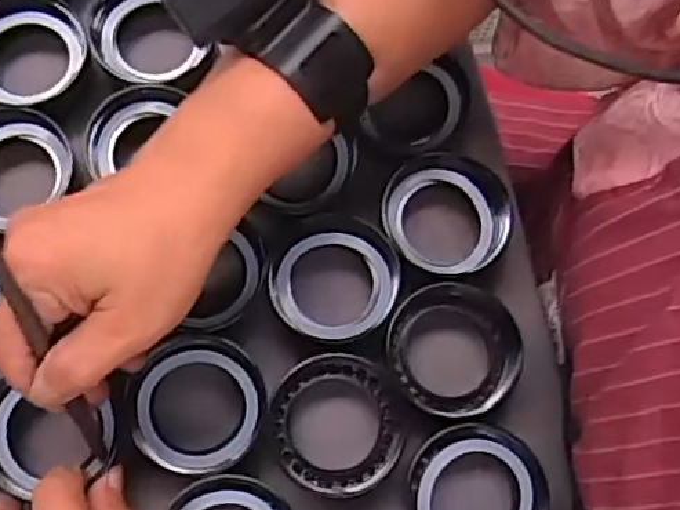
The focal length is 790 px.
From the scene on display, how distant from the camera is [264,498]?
15.15 inches

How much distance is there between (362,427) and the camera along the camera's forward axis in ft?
1.360

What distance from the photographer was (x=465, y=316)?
16.73 inches

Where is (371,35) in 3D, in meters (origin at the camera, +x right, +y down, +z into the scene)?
(0.013, -0.094, 0.341)

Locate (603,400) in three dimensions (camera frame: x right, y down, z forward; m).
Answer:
(0.107, 0.059, 0.326)

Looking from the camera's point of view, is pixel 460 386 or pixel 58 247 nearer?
pixel 58 247

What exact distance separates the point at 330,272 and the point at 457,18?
0.150 m

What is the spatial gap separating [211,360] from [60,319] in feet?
0.325

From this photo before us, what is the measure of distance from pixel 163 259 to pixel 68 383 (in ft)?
0.201

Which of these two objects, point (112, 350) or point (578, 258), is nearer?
point (112, 350)

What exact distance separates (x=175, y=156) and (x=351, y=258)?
137mm

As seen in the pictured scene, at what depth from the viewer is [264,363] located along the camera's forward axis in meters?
0.410

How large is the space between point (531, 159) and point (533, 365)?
212mm

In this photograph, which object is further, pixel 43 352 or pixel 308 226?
pixel 308 226

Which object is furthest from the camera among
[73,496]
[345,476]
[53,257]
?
[345,476]

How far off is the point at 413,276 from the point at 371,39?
122mm

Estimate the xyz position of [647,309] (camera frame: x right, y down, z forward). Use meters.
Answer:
(0.119, 0.021, 0.313)

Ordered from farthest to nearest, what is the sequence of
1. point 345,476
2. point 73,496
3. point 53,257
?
1. point 345,476
2. point 73,496
3. point 53,257

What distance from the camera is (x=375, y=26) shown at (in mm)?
340

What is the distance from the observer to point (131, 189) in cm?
32.3

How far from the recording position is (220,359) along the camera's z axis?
0.396m

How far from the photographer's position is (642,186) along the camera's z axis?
1.068 ft

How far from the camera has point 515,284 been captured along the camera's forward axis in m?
0.441
